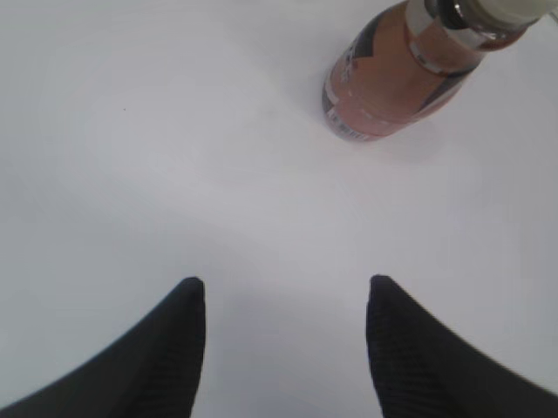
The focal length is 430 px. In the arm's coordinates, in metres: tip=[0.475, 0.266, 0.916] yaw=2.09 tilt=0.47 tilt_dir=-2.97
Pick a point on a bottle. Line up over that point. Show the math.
Bottle: pixel (410, 61)
Going straight down, the gripper lands at: (242, 263)
Gap right in the picture ≈ 0.060 m
Gap up in the picture ≈ 0.093 m
Picture right, in the arm's axes = (cos(yaw), sin(yaw)) = (cos(2.09), sin(2.09)) = (-0.496, 0.868)
Picture up, in the arm's axes = (-sin(yaw), cos(yaw)) = (-0.868, -0.496)
Move = gap right × picture right + gap up × picture up = 0.060 × (-0.496, 0.868) + 0.093 × (-0.868, -0.496) = (-0.110, 0.006) m
Target = tip + move = (0.475, 0.266) + (-0.110, 0.006) = (0.365, 0.272) m
Length of the move = √((-0.110)² + 0.006²) = 0.110 m
Lined up already (within 0.02 m)? 0.110 ≥ 0.02, so no
